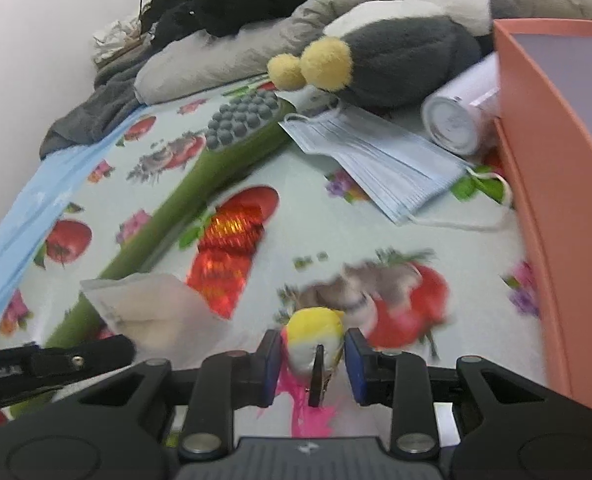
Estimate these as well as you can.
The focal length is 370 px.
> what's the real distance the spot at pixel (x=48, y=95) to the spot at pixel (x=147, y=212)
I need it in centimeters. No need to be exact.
approximately 144 centimeters
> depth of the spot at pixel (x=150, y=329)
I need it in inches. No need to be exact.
approximately 8 inches
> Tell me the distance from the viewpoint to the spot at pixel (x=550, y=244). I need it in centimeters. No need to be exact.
approximately 16 centimeters
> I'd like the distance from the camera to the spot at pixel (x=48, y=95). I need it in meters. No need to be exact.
approximately 1.28 meters
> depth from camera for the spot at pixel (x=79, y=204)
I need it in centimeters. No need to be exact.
approximately 44 centimeters
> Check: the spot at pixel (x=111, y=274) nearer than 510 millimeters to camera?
yes
